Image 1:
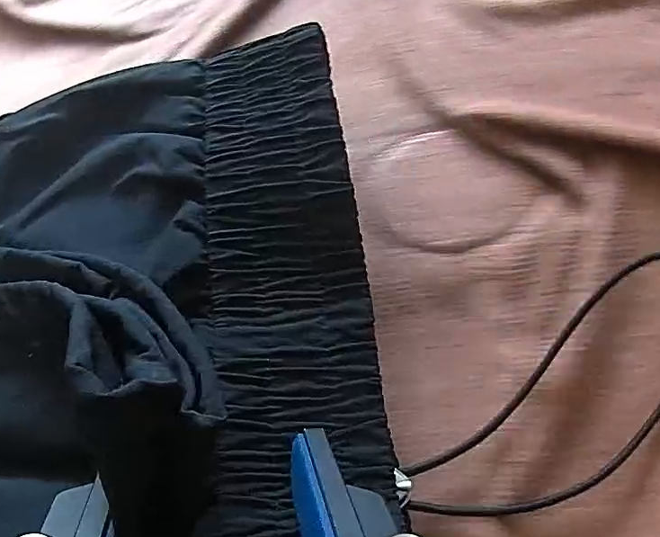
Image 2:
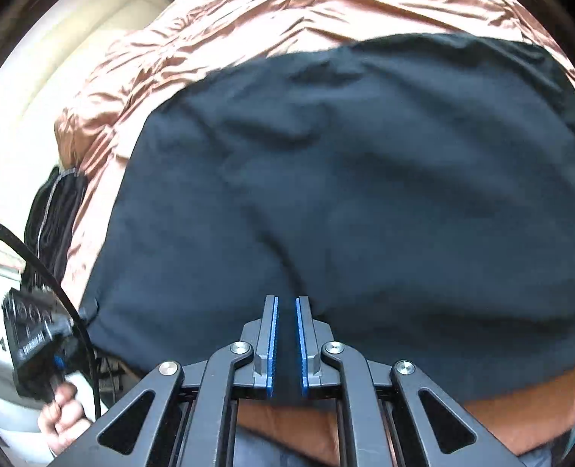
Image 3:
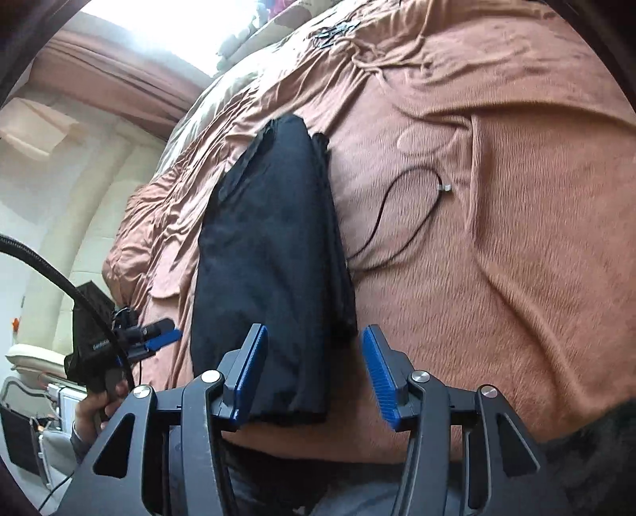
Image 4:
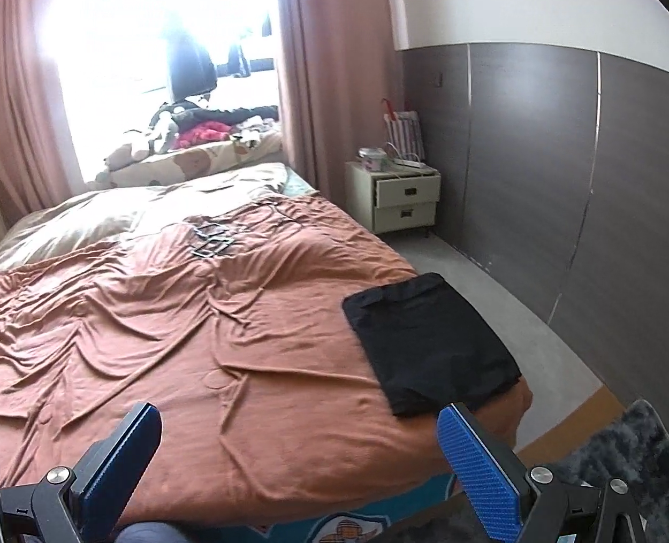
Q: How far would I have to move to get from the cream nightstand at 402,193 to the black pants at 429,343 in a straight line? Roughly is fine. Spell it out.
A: one hundred sixty centimetres
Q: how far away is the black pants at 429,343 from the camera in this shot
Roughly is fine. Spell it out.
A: fifty-one centimetres
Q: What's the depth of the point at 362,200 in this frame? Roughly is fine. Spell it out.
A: two hundred four centimetres
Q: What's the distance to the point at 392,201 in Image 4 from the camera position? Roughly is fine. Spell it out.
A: one hundred ninety-seven centimetres
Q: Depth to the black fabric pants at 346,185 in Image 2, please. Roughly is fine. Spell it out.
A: twelve centimetres
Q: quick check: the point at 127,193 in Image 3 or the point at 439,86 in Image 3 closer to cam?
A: the point at 439,86 in Image 3
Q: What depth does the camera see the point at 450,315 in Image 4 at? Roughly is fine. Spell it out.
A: fifty-six centimetres
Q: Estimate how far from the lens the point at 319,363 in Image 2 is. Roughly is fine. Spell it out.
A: seven centimetres
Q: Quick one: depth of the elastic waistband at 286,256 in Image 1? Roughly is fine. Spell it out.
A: fourteen centimetres
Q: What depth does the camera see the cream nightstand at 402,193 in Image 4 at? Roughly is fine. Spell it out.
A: one hundred ninety-eight centimetres
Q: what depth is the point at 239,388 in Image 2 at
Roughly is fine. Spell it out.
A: six centimetres
